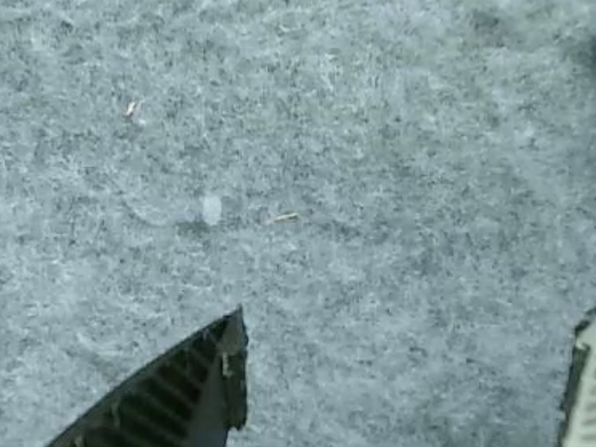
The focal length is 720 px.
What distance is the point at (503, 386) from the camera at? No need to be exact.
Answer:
around 14cm
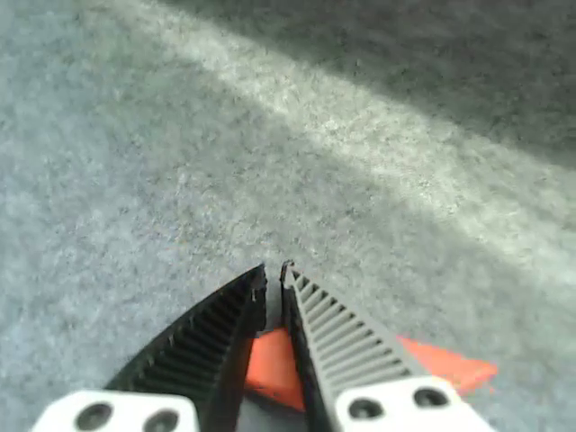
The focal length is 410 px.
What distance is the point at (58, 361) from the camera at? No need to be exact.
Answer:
around 12cm
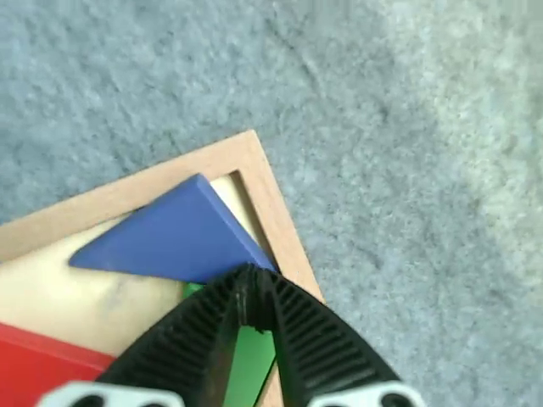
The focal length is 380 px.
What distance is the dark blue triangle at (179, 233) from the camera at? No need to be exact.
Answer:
around 11cm
